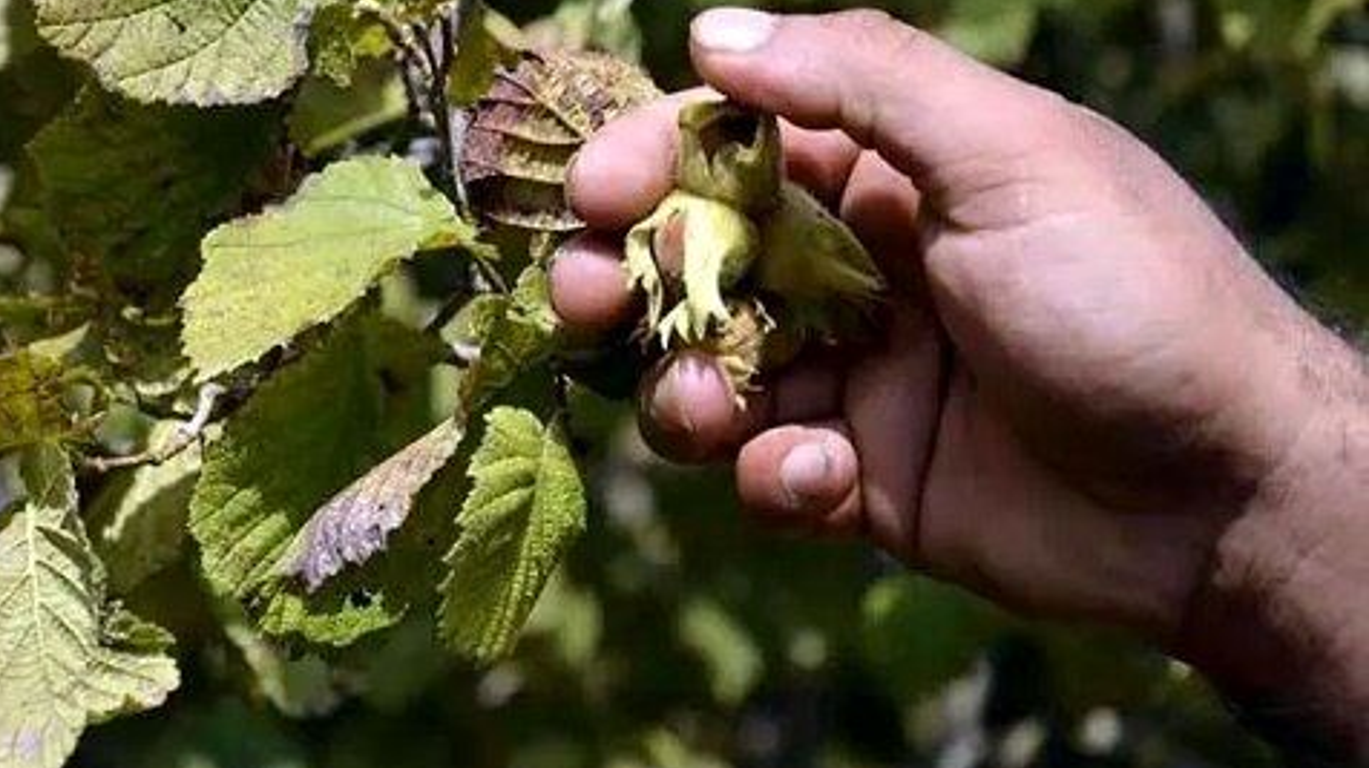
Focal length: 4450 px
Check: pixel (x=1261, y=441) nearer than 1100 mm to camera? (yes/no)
Yes
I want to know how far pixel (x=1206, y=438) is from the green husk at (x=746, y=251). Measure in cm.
My estimate is 10.3 cm.
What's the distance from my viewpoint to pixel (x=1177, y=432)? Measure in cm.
Roughly 84.6 cm.
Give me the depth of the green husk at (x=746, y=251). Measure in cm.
Approximately 81.6 cm.
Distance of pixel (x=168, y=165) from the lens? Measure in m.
That's 0.882 m.
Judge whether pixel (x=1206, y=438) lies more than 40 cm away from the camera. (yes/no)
Yes
